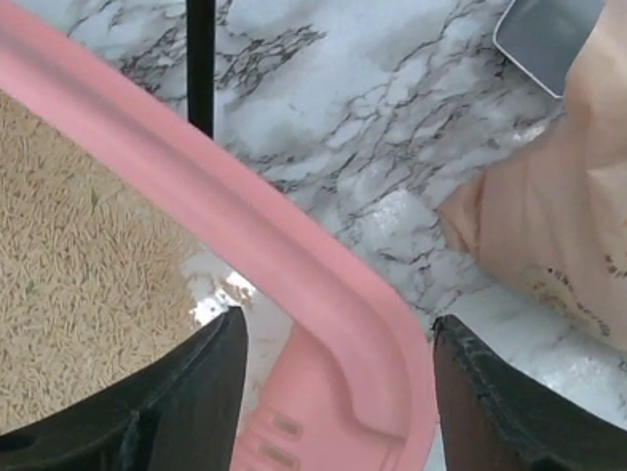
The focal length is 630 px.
camera to pixel [138, 433] longer than camera to pixel [415, 374]? no
Please determine whether pixel [626, 147] is closer to the camera than pixel [359, 123]. yes
Give the depth of pixel [173, 313] relative to the camera. about 33.6 centimetres
Camera distance of pixel [364, 23]? about 36.9 centimetres
Camera distance of pixel [160, 455]? about 9.1 centimetres
What is the Euclidean distance between pixel [364, 23] and pixel [415, 374]? about 21.4 centimetres
